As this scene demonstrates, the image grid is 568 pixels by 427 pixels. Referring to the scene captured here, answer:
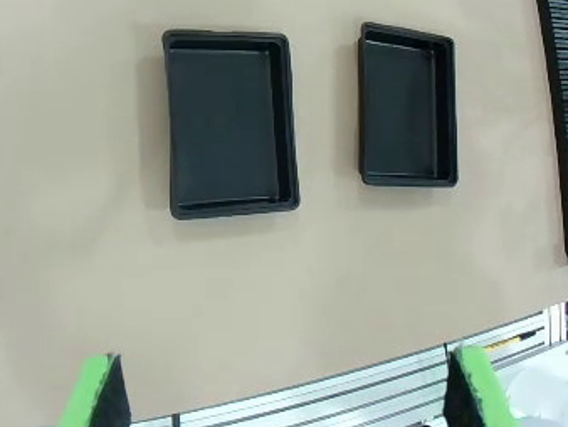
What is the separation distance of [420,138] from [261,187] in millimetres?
222

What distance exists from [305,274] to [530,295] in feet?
1.198

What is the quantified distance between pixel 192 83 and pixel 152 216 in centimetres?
14.5

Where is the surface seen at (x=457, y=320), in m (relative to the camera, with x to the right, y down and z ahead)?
(0.229, 0.142, 0.769)

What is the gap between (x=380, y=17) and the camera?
2.333ft

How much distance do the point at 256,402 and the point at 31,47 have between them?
0.539m

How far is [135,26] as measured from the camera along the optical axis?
593 mm

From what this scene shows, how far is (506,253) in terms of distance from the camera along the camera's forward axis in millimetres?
800

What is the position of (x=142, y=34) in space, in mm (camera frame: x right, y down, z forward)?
(-148, -184, 597)

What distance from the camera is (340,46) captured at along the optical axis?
69.0 centimetres

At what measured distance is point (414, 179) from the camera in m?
0.696

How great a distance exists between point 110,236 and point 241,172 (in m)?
0.155

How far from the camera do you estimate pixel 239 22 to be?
0.639 metres

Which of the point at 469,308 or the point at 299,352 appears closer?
the point at 299,352

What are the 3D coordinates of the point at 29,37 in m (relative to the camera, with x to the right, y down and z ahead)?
(-0.255, -0.173, 0.550)

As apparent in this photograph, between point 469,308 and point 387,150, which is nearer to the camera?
point 387,150

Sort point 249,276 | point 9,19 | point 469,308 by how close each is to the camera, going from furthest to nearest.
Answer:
1. point 469,308
2. point 249,276
3. point 9,19

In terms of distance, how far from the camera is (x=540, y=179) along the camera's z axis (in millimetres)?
825

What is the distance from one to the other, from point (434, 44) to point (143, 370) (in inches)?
20.36

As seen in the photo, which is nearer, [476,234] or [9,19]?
[9,19]

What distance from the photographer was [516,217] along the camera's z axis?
0.806m

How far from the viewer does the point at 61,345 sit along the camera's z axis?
22.57 inches

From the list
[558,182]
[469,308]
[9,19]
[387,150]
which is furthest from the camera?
[558,182]
